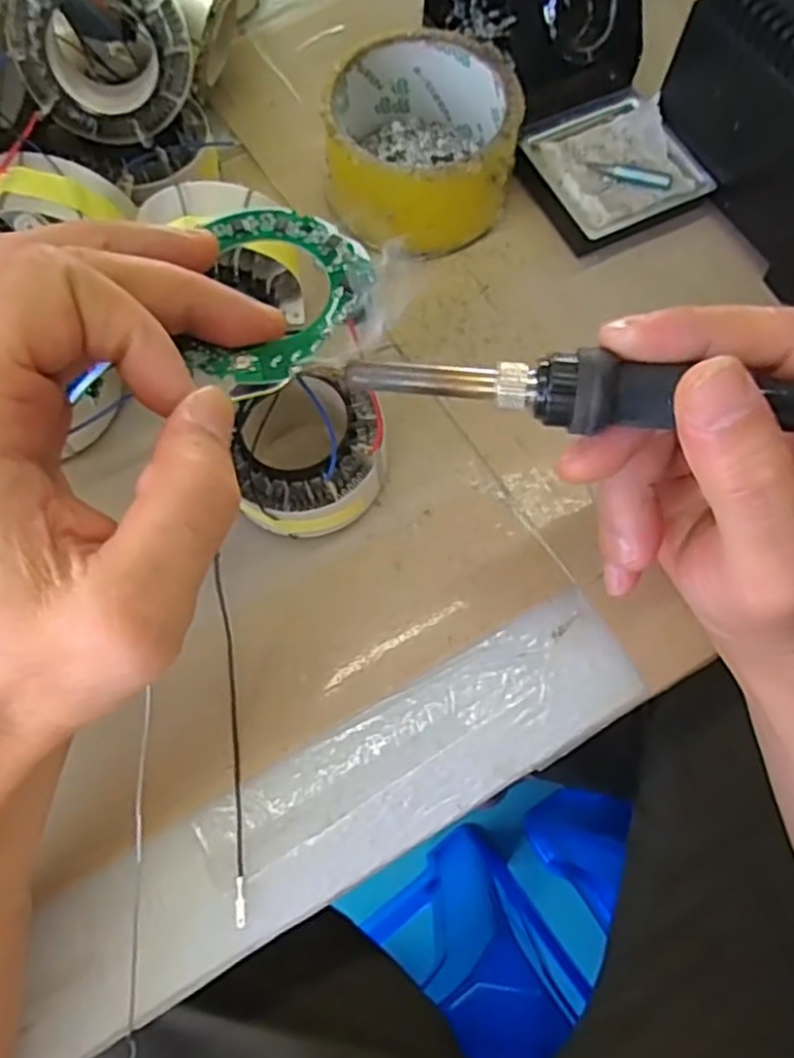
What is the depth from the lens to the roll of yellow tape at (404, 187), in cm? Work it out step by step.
Opposite edges: (424, 29), (424, 256)
True size across the view ≈ 10.4 cm
Apparent size = 256 - 29 = 227 px
Focal length ≈ 730 px
Distance = focal length × true size / apparent size = 730 × 10.4 / 227 = 33.4 cm
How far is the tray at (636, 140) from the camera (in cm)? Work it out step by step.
Opposite edges: (536, 202), (674, 135)
True size across the view ≈ 7.2 cm
Apparent size = √((674 - 536)² + (202 - 135)²) = 153 px
Distance = focal length × true size / apparent size = 730 × 7.2 / 153 = 34.4 cm
